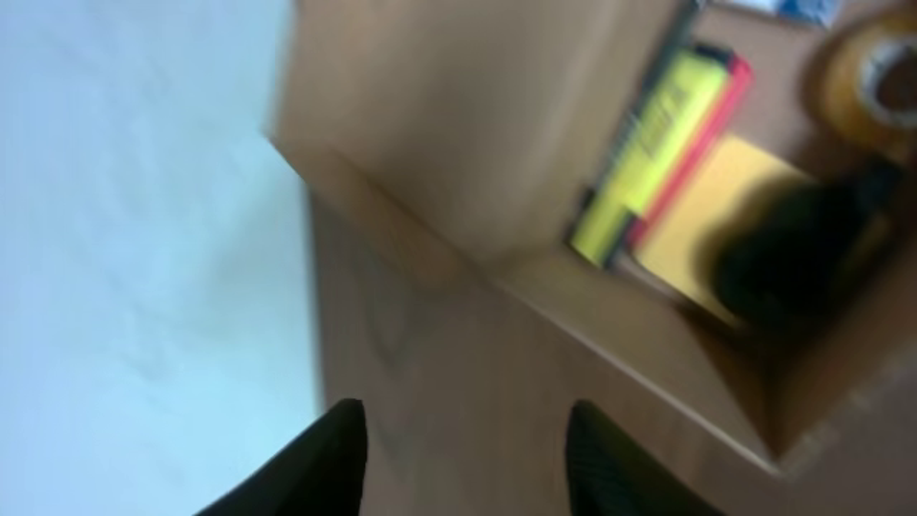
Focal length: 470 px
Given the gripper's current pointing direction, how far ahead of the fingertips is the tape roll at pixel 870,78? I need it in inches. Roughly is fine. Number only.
5

